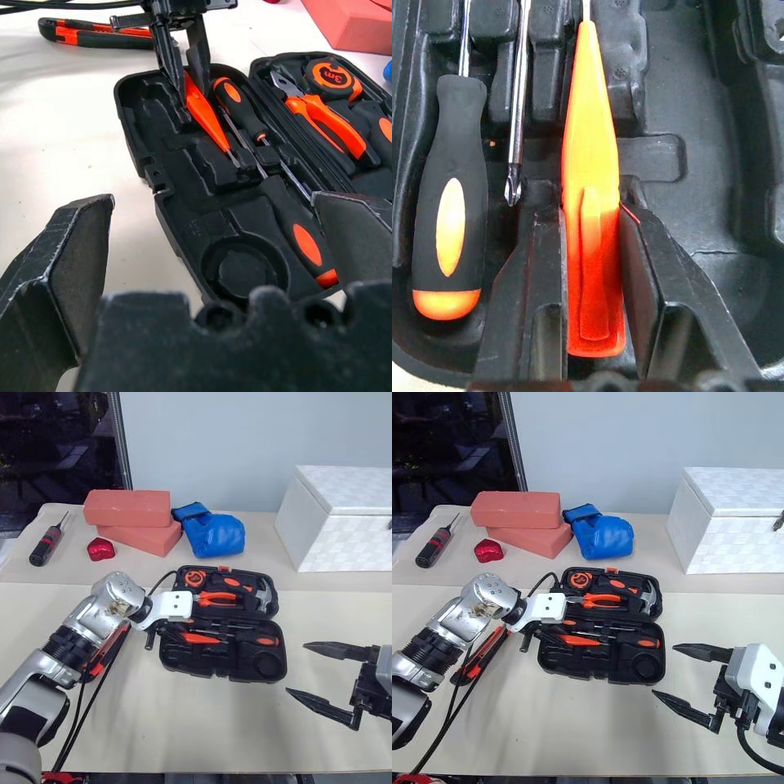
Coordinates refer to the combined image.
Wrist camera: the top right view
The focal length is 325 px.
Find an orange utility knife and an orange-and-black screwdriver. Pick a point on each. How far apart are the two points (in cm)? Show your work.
Orange utility knife: pixel (590, 147), depth ~ 9.4 cm
Orange-and-black screwdriver: pixel (450, 221), depth ~ 10.0 cm
Difference in the image plane ~ 4.8 cm
Depth difference = 10.0 - 9.4 = 0.6 cm
Straight-line distance = sqrt(difference in the image plane**2 + depth difference**2) = sqrt(4.8**2 + 0.6**2) = 4.8 cm
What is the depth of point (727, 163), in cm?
11.8
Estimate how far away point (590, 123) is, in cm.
9.5
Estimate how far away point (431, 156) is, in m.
0.10
